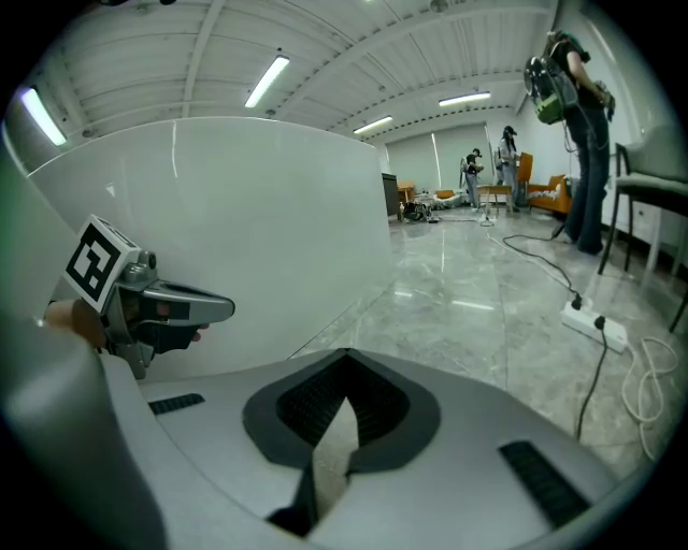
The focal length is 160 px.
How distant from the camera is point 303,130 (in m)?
0.327

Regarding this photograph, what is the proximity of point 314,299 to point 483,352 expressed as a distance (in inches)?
16.87

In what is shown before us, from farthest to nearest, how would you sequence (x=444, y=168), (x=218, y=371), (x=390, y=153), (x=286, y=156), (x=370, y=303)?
(x=390, y=153) → (x=444, y=168) → (x=370, y=303) → (x=286, y=156) → (x=218, y=371)

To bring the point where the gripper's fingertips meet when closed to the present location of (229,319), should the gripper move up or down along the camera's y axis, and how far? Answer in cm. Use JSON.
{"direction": "down", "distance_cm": 3.9}

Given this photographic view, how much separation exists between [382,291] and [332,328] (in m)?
0.243

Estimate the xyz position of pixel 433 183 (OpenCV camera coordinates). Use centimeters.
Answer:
(285.0, -288.8, 445.9)

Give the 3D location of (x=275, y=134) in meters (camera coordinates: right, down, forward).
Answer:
(-0.153, -0.305, 0.278)

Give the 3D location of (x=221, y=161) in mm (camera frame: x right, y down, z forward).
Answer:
(-220, -199, 214)

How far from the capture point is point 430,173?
4.393 meters

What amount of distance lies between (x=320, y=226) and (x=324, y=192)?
93mm

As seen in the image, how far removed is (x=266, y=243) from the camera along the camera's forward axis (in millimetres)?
317

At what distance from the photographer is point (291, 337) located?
0.387 meters

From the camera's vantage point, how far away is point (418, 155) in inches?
171.06

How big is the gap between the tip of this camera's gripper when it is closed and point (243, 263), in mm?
273

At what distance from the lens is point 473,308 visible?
39.8cm

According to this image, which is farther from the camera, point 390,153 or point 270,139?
point 390,153

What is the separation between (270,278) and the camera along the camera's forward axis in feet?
1.096

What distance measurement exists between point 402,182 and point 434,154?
1414mm

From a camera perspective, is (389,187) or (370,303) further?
(389,187)

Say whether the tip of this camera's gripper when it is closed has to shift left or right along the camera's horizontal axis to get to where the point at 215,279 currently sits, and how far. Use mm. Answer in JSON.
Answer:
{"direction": "left", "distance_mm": 228}

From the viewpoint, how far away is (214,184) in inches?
8.45

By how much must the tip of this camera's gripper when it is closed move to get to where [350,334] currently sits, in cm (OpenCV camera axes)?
(2.3, 11.7, 32.1)

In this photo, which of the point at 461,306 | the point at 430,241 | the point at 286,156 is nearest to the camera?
the point at 286,156

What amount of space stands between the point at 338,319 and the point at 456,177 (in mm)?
5793

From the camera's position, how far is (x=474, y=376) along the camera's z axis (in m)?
0.230

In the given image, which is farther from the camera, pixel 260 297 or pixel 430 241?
pixel 430 241

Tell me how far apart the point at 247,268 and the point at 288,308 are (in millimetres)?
138
